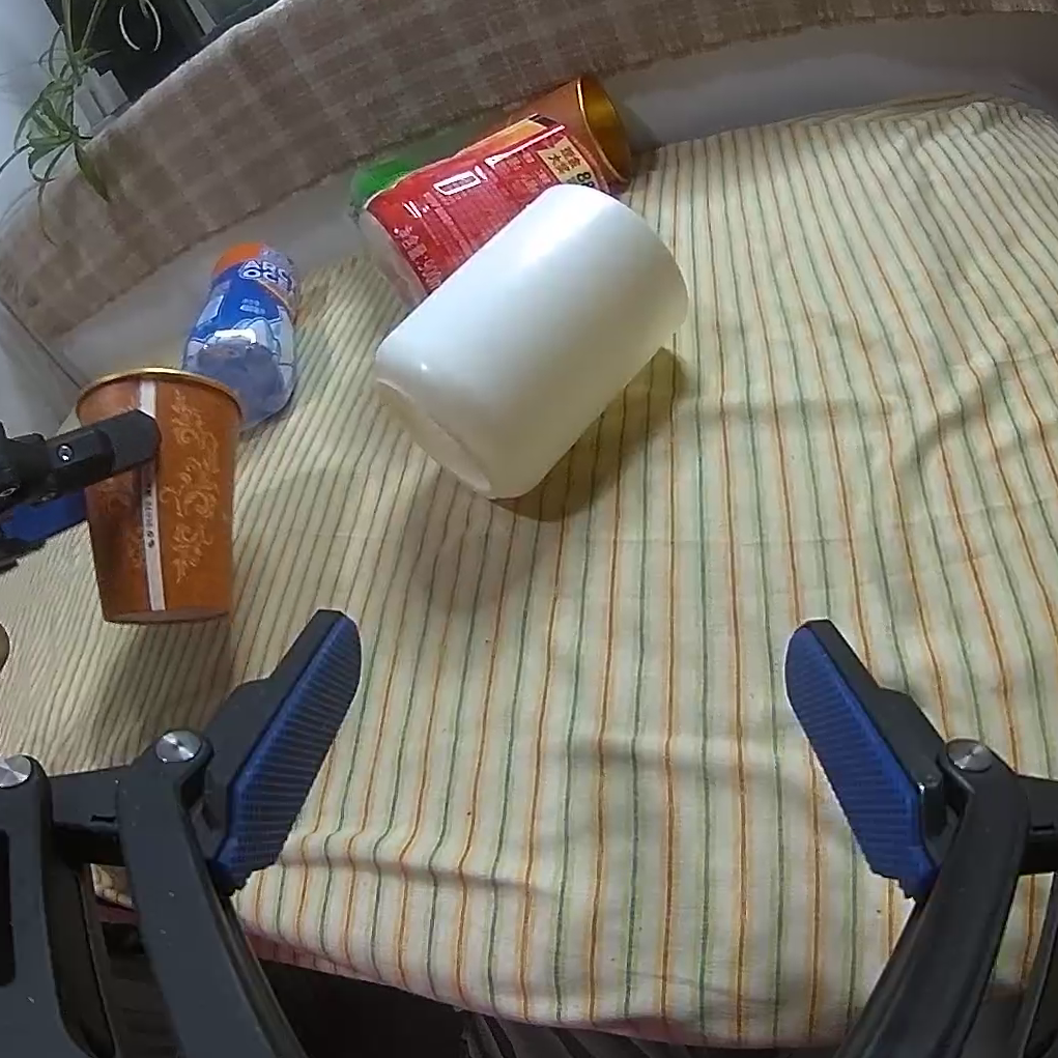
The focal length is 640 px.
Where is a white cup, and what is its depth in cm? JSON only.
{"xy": [551, 317], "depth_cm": 19.8}
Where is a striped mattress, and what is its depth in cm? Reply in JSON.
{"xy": [949, 410], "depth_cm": 18.8}
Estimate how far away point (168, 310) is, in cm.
50.0
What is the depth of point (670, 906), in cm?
12.7
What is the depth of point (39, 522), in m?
0.188
